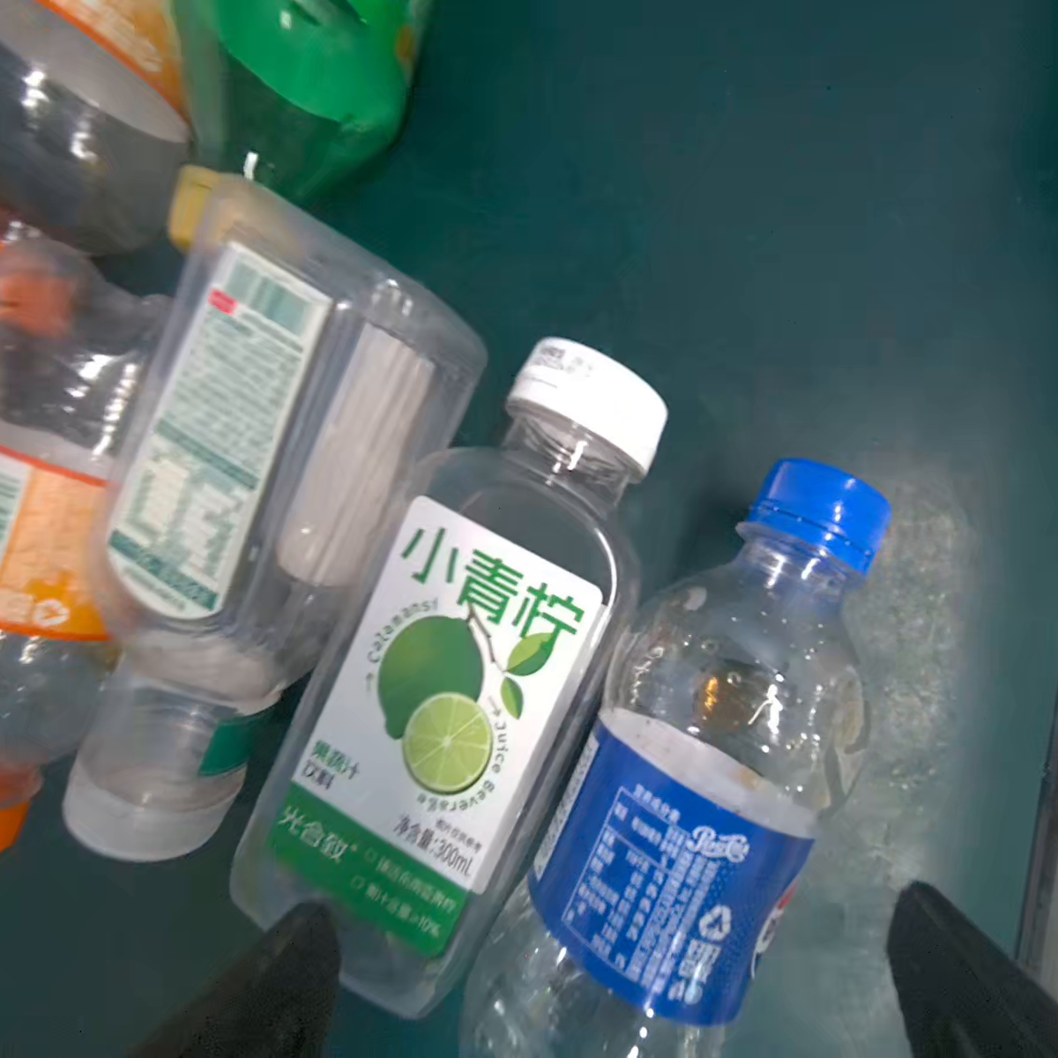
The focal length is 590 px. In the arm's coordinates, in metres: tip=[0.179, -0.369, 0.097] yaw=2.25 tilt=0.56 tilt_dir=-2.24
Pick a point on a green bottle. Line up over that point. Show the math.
Green bottle: at (299, 71)
Going straight down, the gripper lands at: (617, 847)
Error right in the image ≈ -0.080 m
Error up in the image ≈ 0.173 m
Image right, in the arm's axes = (cos(yaw), sin(yaw)) = (cos(2.25), sin(2.25)) = (-0.628, 0.778)
Image up, in the arm's axes = (-sin(yaw), cos(yaw)) = (-0.778, -0.628)
Move = error right * image right + error up * image up = -0.080 * (-0.628, 0.778) + 0.173 * (-0.778, -0.628) = (-0.084, -0.171) m
New position = tip + move = (0.179, -0.369) + (-0.084, -0.171) = (0.095, -0.540) m
Length of the move = sqrt((-0.084)^2 + (-0.171)^2) = 0.191 m
Lined up before moving (within 0.02 m)? 0.191 >= 0.02, so no
